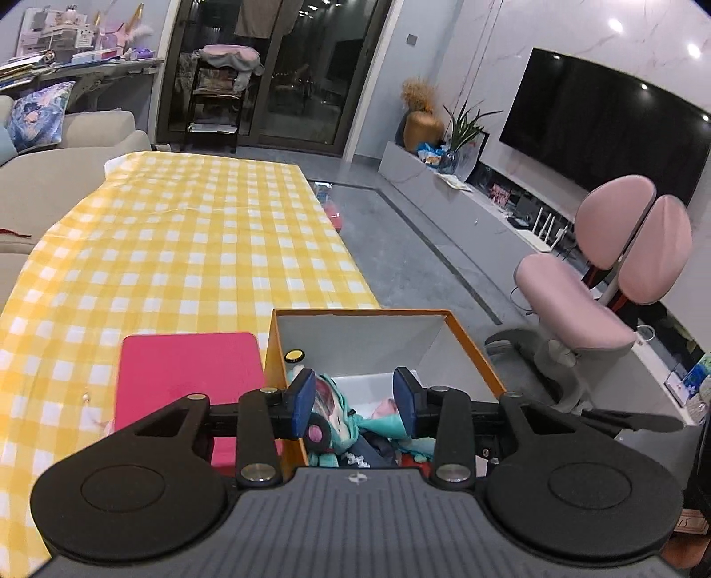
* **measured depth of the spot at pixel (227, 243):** 0.55 meters
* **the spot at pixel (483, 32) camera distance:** 1.73 meters
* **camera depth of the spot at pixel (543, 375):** 1.08 meters
